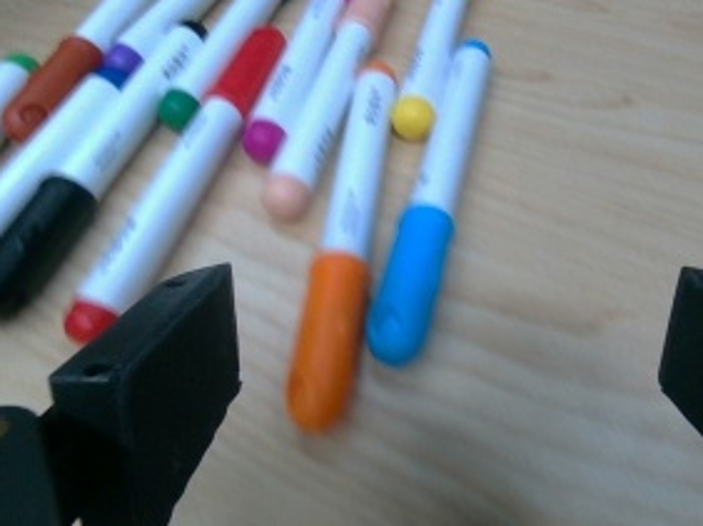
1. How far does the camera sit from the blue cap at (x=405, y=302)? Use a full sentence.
The camera is separated from the blue cap at (x=405, y=302) by 14.4 centimeters.
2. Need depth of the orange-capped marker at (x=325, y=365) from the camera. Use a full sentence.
The orange-capped marker at (x=325, y=365) is at a depth of 13.4 centimeters.
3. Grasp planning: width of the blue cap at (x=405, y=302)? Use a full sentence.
The blue cap at (x=405, y=302) measures 1.5 centimeters across.
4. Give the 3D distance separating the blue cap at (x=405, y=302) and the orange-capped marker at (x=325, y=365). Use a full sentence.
The blue cap at (x=405, y=302) and the orange-capped marker at (x=325, y=365) sit about 2.7 centimeters from each other.
